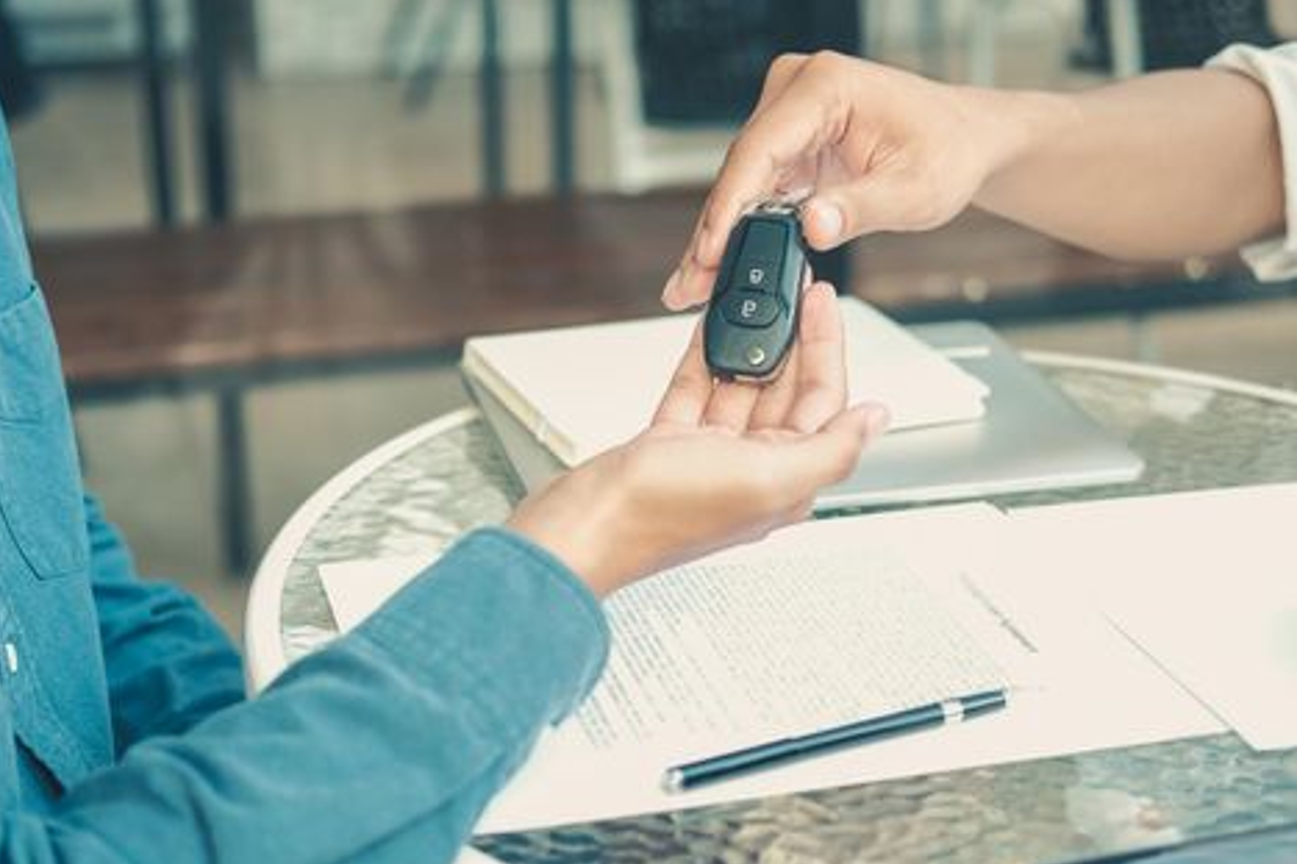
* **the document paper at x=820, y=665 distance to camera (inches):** 44.8
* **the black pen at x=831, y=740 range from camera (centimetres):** 108.4
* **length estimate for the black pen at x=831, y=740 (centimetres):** 12.1
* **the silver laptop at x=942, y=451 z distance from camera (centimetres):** 136.9
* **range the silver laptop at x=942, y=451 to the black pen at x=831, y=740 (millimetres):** 311
